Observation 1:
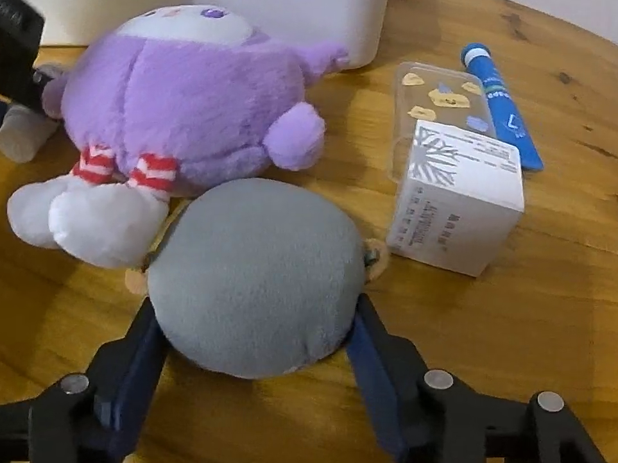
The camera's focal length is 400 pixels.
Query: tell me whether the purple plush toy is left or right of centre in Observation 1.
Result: Left.
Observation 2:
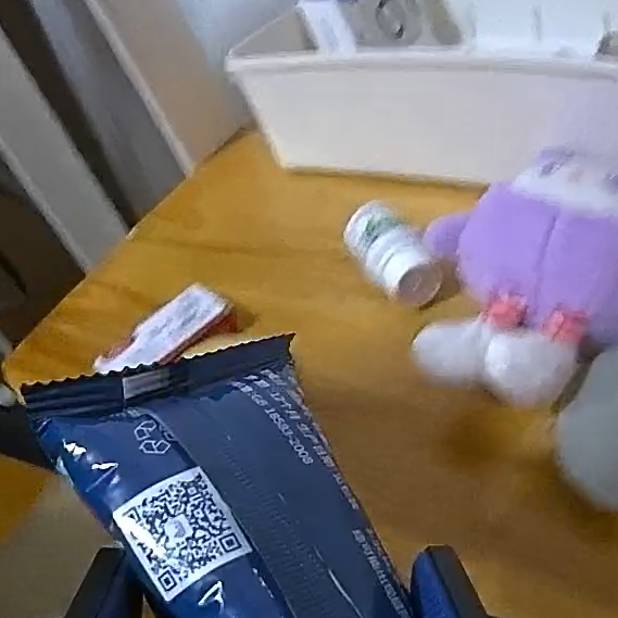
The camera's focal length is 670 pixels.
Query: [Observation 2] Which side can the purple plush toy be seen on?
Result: Right.
